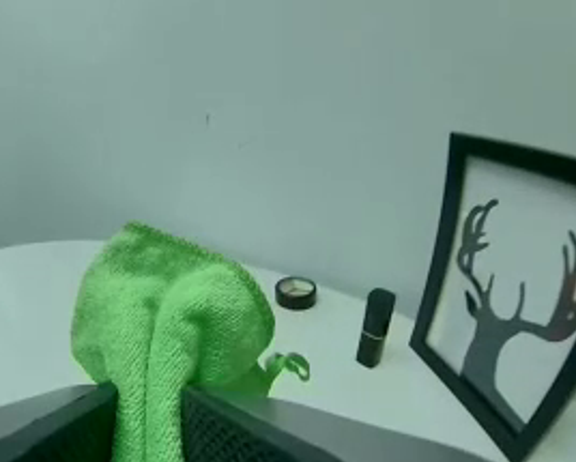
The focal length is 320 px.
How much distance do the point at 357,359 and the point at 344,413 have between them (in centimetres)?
6.3

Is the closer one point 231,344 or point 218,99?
point 231,344

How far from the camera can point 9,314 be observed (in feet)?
1.064

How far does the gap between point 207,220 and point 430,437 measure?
398 mm

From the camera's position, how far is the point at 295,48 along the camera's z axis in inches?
14.26

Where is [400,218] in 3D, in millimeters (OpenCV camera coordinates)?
(123, -14, 375)

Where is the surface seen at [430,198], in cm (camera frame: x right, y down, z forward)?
(14.9, -3.2, 35.4)

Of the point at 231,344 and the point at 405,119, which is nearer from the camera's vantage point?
the point at 231,344

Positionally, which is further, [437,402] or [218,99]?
[218,99]

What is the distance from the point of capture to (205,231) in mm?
513

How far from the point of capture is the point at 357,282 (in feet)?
1.378

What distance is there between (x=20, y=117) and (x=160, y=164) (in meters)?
0.657

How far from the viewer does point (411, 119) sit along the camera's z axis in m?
0.339

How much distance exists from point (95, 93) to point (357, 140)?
505mm

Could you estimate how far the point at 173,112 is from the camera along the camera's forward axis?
0.469 m

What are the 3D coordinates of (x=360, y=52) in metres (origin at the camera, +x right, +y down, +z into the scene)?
(0.085, -0.183, 0.337)

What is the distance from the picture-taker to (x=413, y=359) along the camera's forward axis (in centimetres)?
32.0

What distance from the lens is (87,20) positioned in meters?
0.482

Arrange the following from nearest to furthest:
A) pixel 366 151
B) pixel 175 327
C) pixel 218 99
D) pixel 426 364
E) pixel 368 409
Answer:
pixel 175 327
pixel 368 409
pixel 426 364
pixel 366 151
pixel 218 99

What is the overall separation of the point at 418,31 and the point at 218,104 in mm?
259

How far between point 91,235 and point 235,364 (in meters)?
0.737

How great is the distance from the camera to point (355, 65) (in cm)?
34.3

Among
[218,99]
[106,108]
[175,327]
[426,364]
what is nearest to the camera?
[175,327]
